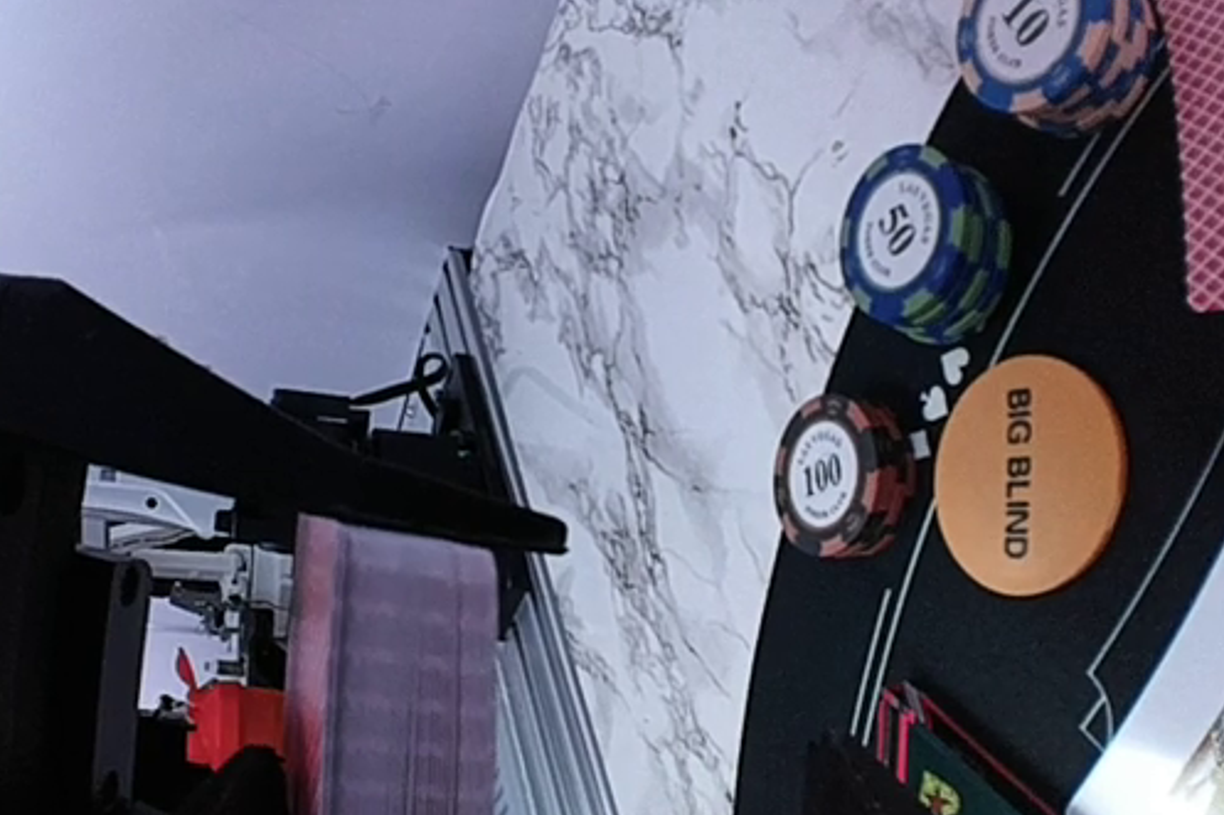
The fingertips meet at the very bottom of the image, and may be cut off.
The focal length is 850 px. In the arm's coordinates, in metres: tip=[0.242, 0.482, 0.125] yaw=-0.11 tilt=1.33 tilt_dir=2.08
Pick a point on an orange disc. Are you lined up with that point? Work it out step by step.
Orange disc: at (1033, 456)
Spot straight below the gripper: (1071, 718)
Error right in the picture ≈ 0.004 m
Error up in the picture ≈ 0.053 m
Picture right, in the arm's axes = (cos(yaw), sin(yaw)) = (cos(-0.11), sin(-0.11)) = (0.994, -0.110)
Picture up, in the arm's axes = (-sin(yaw), cos(yaw)) = (0.110, 0.994)
Move = error right × picture right + error up × picture up = 0.004 × (0.994, -0.110) + 0.053 × (0.110, 0.994) = (0.010, 0.052) m
Goal = tip + move = (0.242, 0.482) + (0.010, 0.052) = (0.252, 0.534) m
Length of the move = √(0.010² + 0.052²) = 0.053 m
Lined up (within 0.02 m)? 0.053 ≥ 0.02, so no
